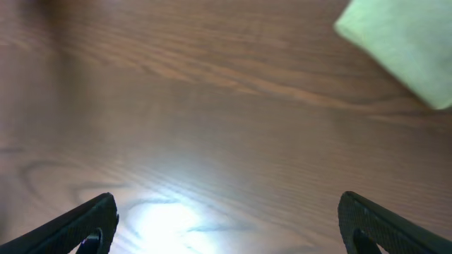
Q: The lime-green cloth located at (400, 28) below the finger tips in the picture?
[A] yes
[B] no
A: B
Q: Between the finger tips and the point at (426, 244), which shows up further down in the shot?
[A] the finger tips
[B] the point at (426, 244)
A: B
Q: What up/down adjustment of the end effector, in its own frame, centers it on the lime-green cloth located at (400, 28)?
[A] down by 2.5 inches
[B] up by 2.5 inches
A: B
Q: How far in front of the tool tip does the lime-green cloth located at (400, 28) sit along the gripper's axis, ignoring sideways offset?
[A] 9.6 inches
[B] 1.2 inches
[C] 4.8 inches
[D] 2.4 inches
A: A
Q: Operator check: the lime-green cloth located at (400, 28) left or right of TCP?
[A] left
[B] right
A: B
